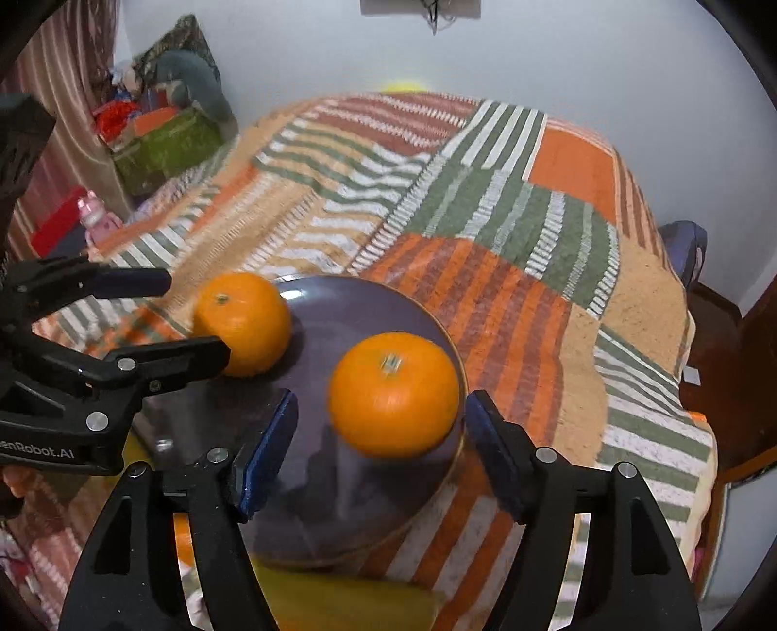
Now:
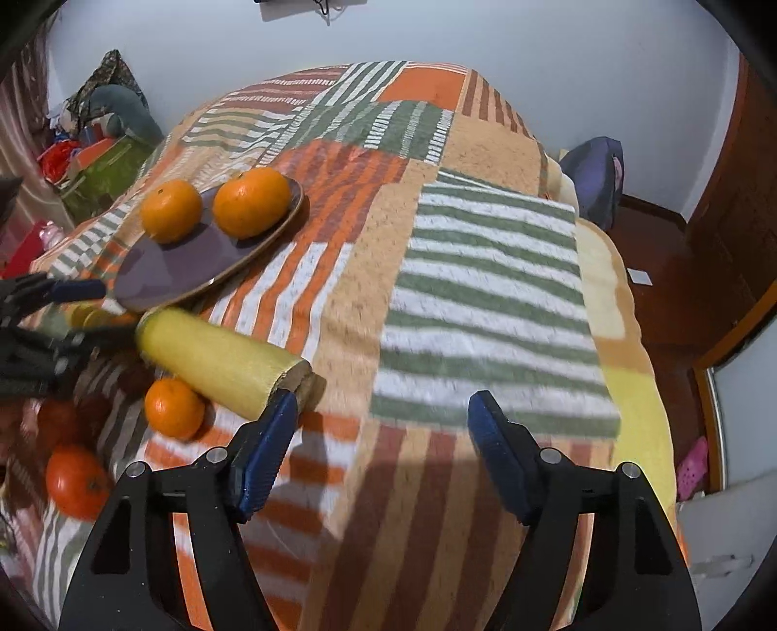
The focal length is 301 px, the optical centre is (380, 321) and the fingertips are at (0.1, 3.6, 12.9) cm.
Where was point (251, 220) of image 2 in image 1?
[398, 434]
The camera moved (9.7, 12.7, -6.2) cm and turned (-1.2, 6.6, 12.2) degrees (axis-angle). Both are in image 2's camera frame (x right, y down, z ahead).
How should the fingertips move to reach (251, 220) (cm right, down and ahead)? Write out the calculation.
Same point in image 1: (398, 434)
Lens distortion: too large to triangulate
Depth ≈ 19.1 cm
Right of the camera ≈ -9.1 cm
Down from the camera ≈ -7.2 cm
Offset = (right, down, depth) − fingertips = (-9.1, -7.2, 19.1) − (0.1, 3.6, 12.9) = (-9.2, -10.8, 6.2) cm
Between the fingers? no
